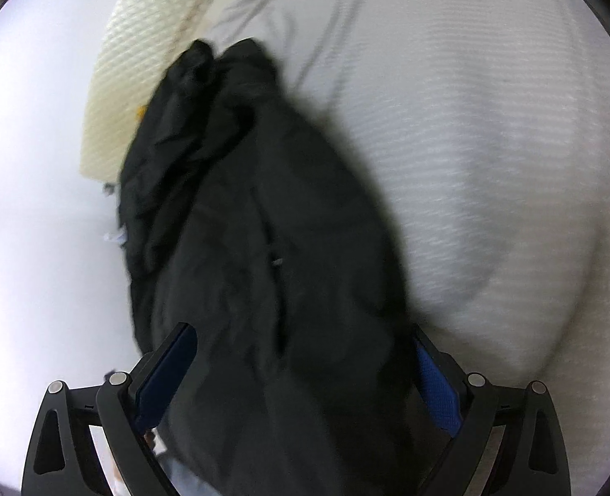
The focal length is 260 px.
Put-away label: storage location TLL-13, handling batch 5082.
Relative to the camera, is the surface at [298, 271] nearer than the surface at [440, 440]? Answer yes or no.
No
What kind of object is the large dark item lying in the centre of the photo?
Clothing
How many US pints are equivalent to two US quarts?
Two US quarts are equivalent to four US pints.
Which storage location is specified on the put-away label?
The specified storage location is TLL-13.
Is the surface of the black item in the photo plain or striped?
Plain
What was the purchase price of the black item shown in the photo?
The purchase price cannot be determined from the photo.
